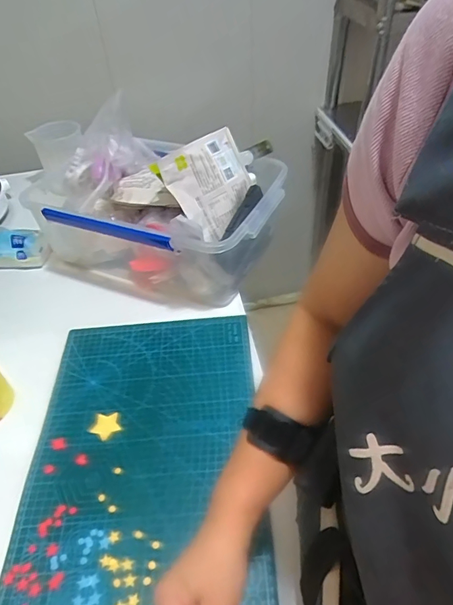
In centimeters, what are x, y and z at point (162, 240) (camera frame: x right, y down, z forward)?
(-9.9, -9.6, 66.1)

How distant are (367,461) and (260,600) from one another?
0.933 feet

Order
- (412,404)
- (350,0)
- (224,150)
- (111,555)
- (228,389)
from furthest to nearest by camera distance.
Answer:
(350,0), (224,150), (228,389), (111,555), (412,404)

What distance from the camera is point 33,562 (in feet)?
1.58

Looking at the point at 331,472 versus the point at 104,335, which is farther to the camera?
the point at 104,335

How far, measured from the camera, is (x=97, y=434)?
1.943ft

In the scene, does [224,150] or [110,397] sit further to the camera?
[224,150]

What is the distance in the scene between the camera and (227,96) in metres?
1.19

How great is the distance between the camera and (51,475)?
552 mm

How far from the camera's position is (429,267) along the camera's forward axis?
21.8 cm

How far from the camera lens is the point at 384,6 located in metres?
0.92

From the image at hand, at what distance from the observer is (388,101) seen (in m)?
0.23

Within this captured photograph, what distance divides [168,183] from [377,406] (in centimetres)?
52.4

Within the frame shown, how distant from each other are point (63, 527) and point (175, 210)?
497 mm

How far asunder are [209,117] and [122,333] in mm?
745

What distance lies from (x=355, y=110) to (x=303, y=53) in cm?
23.7

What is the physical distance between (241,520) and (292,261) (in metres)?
1.55

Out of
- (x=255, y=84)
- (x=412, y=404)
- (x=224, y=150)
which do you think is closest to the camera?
(x=412, y=404)

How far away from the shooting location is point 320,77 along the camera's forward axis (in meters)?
1.42

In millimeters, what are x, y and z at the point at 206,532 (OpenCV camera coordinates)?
(-17, 191, 358)

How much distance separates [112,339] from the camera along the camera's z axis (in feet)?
2.36

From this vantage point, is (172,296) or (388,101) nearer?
(388,101)

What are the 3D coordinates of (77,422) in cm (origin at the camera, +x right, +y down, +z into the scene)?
(-21.1, 16.9, 60.7)
